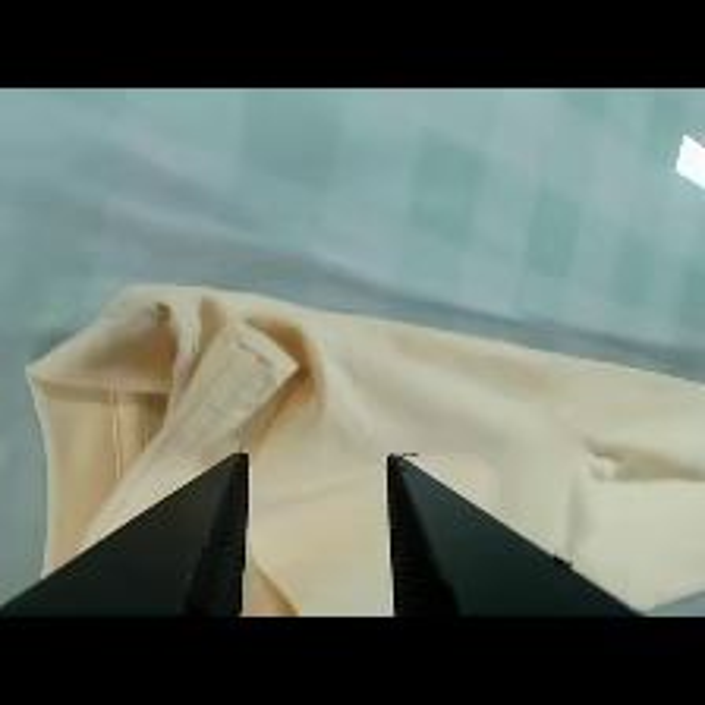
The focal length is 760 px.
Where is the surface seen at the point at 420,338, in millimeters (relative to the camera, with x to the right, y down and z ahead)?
(36, -11, 301)

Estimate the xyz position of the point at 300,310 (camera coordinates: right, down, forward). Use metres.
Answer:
(-0.010, -0.019, 0.263)

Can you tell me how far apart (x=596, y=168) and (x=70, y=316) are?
0.874 ft

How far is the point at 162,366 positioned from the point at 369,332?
88 millimetres

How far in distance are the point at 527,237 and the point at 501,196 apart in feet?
0.09

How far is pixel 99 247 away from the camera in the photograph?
0.702 feet

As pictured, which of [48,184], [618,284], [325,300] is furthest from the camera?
[618,284]

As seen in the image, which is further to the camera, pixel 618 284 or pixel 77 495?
pixel 618 284

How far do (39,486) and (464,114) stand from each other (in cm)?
21.0

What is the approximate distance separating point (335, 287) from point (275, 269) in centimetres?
2.7

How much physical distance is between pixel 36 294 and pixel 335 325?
0.11 meters

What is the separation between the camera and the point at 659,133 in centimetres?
39.8

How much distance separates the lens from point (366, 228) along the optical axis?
277 millimetres

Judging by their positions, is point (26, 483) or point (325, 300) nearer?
point (26, 483)

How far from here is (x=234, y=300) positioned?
0.24 metres

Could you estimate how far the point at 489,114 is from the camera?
311 mm

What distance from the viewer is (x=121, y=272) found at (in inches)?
8.65

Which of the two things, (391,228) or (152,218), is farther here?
(391,228)

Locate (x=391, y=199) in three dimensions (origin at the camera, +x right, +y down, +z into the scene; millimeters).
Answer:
(24, -62, 283)

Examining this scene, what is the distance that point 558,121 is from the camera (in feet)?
1.12

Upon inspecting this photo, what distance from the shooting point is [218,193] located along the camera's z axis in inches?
9.29

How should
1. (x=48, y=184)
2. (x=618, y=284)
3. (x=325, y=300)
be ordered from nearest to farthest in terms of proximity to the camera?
(x=48, y=184) → (x=325, y=300) → (x=618, y=284)

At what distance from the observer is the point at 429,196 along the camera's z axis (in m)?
0.29
